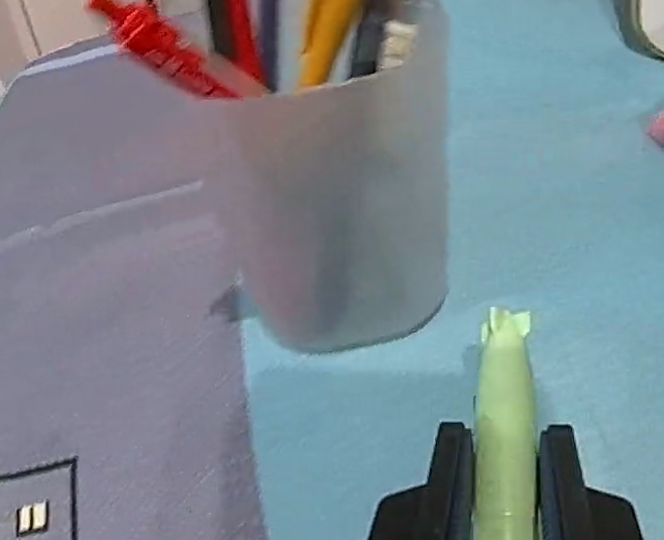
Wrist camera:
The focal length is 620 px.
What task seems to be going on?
The gripper seems to be putting a light green pen-like object into the pen cup, or has just taken it out.

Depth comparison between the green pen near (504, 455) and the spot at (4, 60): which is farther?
spot at (4, 60)

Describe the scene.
A frosted, translucent cup holding several pens stands on a surface that is part blue and part greyish purple. In front of it, a black gripper holds a slim light green object. Parts of other objects show at the right edge.

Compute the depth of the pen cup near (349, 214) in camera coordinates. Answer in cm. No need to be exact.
15

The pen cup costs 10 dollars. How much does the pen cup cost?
The pen cup costs 10 dollars.

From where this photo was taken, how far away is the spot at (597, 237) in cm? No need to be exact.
21

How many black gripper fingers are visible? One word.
Two

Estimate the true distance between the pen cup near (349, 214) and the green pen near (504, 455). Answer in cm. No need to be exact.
7

